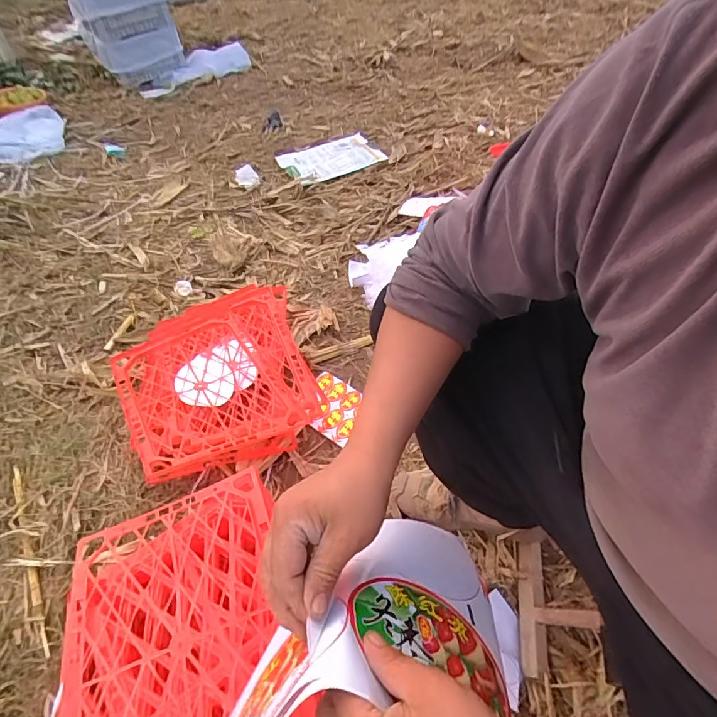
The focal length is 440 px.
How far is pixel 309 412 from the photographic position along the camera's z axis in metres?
0.865

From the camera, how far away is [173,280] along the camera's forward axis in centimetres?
123.2

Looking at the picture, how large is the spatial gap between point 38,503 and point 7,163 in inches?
53.20

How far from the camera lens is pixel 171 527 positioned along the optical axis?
66.2cm

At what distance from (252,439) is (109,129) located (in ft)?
5.472

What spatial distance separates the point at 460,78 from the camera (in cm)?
213.7

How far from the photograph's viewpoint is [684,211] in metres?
0.222

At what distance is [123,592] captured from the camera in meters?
0.610

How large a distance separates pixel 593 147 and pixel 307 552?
32.1cm

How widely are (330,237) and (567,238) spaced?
1.164 metres

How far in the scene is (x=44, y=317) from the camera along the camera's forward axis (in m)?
1.126

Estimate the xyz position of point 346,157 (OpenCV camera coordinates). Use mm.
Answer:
(-44, -761, 1663)

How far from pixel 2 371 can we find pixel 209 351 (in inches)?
18.95

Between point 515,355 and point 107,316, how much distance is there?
3.533ft

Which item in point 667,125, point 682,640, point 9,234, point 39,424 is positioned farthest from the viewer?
point 9,234

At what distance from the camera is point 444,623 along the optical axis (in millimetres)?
380

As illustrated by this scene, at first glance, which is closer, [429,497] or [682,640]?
[682,640]

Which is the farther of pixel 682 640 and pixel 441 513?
pixel 441 513

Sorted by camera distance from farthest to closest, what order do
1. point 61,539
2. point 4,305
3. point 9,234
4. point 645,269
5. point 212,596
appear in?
point 9,234 > point 4,305 > point 61,539 > point 212,596 > point 645,269

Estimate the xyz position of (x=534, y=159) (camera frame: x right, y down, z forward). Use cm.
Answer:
(12.0, -13.5, 30.0)

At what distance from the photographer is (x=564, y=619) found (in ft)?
2.185

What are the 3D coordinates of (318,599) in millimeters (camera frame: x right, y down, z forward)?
(-29, 173, 315)

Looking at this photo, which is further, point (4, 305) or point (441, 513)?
point (4, 305)
